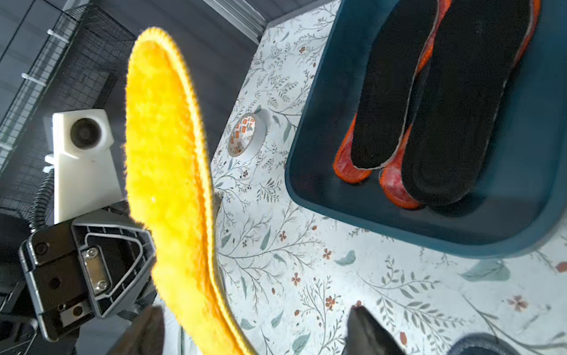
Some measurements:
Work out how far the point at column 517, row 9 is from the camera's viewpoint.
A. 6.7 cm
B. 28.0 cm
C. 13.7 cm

B

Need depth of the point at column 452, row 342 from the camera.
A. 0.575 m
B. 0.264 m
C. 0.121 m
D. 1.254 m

B

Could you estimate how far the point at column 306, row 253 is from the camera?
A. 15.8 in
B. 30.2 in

A

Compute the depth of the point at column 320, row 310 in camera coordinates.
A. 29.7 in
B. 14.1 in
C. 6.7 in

B

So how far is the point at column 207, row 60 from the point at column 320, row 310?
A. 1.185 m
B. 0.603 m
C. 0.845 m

B

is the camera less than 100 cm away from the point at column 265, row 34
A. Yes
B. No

A

